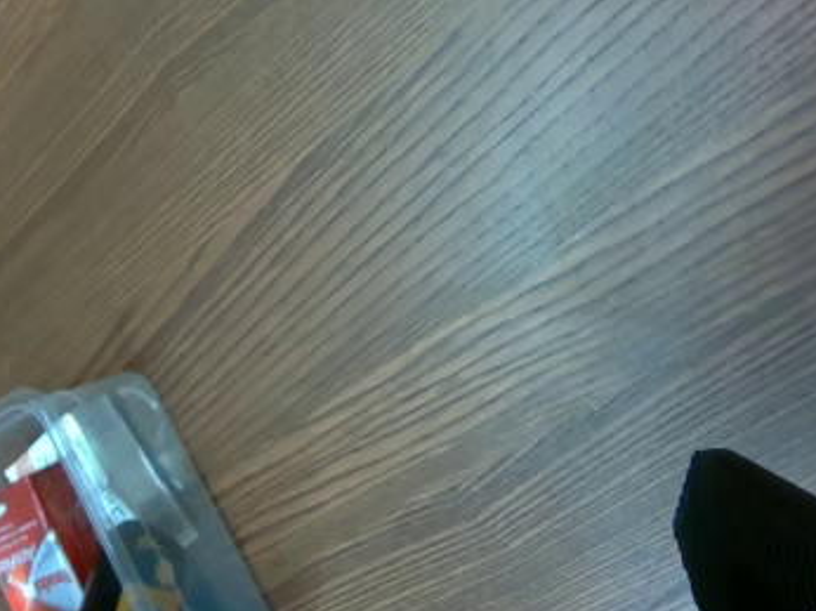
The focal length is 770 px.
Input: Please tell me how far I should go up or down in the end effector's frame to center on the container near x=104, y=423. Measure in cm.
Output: down by 22.6
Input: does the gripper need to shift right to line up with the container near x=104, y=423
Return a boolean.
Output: False
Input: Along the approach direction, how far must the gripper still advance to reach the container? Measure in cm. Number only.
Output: 28.2
